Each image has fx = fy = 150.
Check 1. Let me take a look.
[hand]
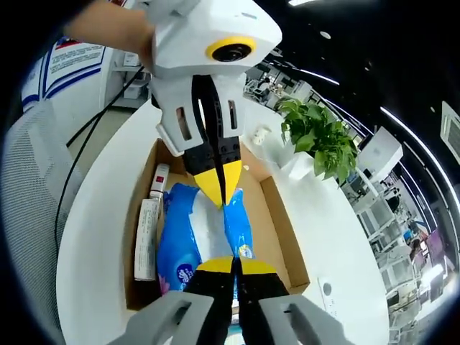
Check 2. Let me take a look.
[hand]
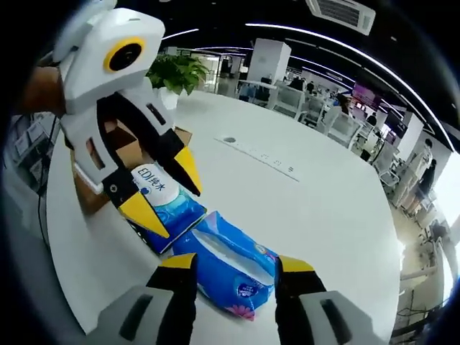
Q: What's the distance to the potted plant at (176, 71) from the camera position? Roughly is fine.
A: Roughly 49 cm.
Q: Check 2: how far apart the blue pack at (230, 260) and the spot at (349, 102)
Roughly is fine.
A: Roughly 271 cm.
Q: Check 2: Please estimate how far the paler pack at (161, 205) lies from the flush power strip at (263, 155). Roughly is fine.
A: Roughly 33 cm.
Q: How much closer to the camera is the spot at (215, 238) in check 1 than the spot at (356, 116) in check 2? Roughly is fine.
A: 190 cm.
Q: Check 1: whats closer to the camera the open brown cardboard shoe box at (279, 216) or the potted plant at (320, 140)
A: The open brown cardboard shoe box.
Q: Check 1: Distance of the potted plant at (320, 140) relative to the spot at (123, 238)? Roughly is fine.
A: Roughly 58 cm.
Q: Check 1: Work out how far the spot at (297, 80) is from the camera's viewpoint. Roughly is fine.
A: Roughly 490 cm.
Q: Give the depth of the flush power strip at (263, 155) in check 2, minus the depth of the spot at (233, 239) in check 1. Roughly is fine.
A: 31 cm.
